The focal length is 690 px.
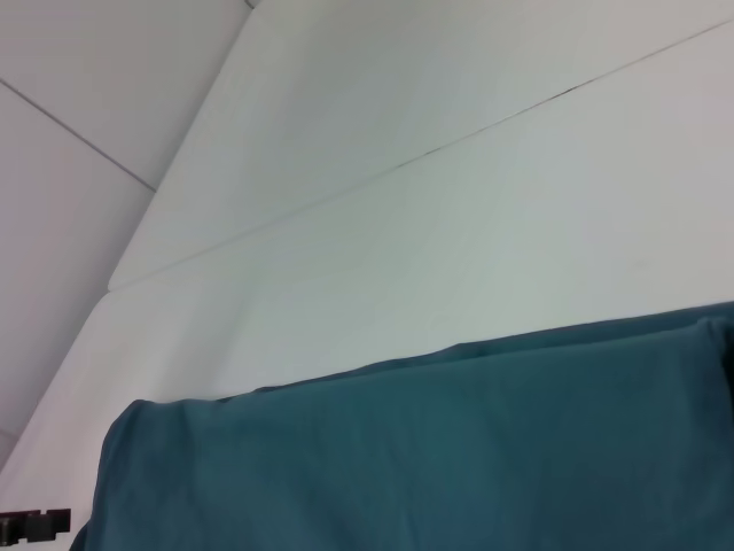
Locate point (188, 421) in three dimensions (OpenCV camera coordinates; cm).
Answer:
(-14.2, 11.0, 53.7)

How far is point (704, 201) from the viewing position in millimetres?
325

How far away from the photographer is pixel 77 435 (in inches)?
28.31

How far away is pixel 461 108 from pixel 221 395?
0.954ft

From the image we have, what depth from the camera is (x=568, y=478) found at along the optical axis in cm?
27.4

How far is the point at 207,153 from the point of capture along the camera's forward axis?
0.954 m

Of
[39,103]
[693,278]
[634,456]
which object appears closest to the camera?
[634,456]

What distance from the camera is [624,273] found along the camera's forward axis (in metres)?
0.335

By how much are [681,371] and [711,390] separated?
0.013m

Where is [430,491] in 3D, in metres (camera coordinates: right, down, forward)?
(0.026, 0.098, 0.321)

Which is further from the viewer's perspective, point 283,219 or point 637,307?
point 283,219

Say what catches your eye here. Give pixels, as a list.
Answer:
- distance [34, 527]

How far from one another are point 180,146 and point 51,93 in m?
0.196

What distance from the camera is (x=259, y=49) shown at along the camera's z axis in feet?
3.439

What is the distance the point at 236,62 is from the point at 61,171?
1.054ft

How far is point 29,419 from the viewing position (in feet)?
3.005

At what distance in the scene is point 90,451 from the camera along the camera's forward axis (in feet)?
2.208

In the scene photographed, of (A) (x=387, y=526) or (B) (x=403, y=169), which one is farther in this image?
(B) (x=403, y=169)
